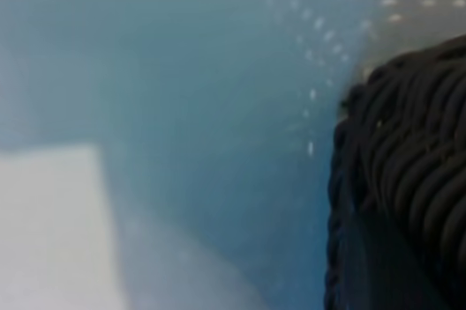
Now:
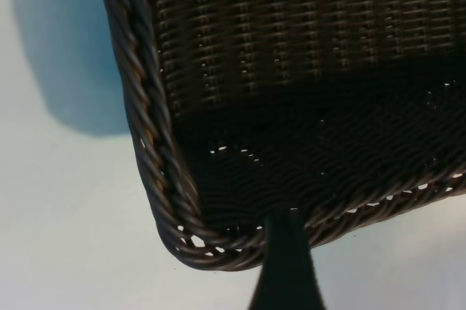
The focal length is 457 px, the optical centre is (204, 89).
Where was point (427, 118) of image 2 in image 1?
out of view
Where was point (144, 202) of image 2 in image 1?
out of view
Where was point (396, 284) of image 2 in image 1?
out of view
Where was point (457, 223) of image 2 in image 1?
out of view
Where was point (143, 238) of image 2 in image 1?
out of view
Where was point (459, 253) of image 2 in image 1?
out of view
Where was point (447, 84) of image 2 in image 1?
out of view
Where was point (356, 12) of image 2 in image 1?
out of view
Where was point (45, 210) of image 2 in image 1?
out of view
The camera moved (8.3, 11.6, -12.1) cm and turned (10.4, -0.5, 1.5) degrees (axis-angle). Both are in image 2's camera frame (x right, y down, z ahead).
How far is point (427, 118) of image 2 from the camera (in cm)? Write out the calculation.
In image 1: out of view, so can't triangulate
Depth ≈ 28.4 cm
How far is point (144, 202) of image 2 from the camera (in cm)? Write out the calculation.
In image 1: out of view, so can't triangulate
Depth ≈ 29.8 cm
